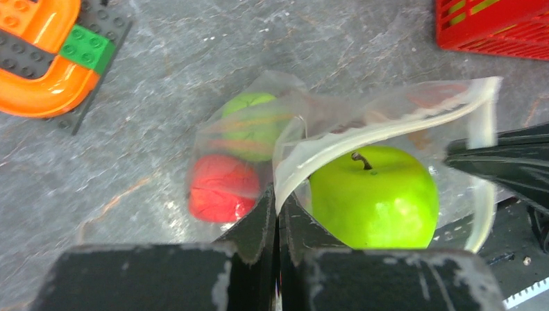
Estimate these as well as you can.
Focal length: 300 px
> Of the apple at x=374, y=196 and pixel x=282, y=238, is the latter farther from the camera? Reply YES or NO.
NO.
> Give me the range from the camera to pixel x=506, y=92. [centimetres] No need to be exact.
39 centimetres, roughly.
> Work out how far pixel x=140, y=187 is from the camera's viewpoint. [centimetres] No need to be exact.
Depth: 30 centimetres.
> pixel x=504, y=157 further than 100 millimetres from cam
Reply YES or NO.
YES.
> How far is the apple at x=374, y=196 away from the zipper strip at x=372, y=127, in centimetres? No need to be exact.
Somewhere around 4 centimetres.
